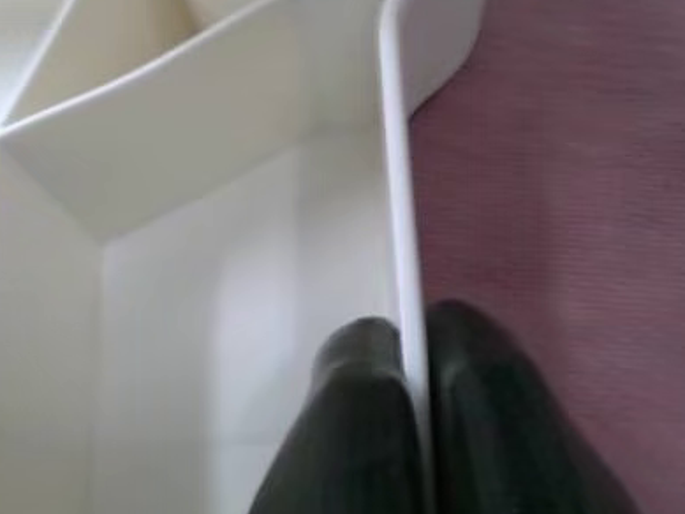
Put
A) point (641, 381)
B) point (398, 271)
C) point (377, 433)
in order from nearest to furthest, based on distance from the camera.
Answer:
point (377, 433) < point (398, 271) < point (641, 381)

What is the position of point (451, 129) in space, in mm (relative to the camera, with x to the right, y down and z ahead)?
(22, -25, 143)

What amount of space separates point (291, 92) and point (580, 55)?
0.191ft

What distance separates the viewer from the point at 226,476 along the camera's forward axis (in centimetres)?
12.8

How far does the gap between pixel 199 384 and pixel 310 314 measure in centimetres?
2.5

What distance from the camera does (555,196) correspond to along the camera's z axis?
134 mm

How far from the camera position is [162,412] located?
13.5 centimetres

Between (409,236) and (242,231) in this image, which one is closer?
(409,236)

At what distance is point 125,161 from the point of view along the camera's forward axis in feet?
0.461

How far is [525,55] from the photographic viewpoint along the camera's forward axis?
0.146 m

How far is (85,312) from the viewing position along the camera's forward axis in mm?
143

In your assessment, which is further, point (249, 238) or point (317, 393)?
point (249, 238)

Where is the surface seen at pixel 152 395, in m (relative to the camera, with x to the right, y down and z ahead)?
(-0.036, 0.026, 0.136)

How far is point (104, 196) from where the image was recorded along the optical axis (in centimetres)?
14.5

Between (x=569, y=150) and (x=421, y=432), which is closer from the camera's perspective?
(x=421, y=432)

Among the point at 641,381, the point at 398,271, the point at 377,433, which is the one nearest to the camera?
the point at 377,433

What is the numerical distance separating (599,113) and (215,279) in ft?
0.269

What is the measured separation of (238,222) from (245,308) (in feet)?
0.063

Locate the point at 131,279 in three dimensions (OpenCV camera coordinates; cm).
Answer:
(-4.4, 0.5, 14.9)

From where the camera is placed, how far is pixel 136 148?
13.9 centimetres

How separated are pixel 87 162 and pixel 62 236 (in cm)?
1.7

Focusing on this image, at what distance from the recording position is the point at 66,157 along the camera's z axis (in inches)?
5.36

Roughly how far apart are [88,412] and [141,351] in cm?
1.5
